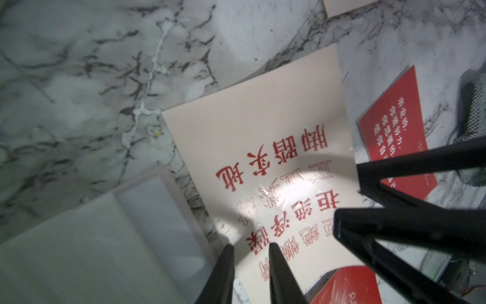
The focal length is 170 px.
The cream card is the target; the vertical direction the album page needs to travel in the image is up.
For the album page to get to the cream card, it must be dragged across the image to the right.
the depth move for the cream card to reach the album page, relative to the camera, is closer
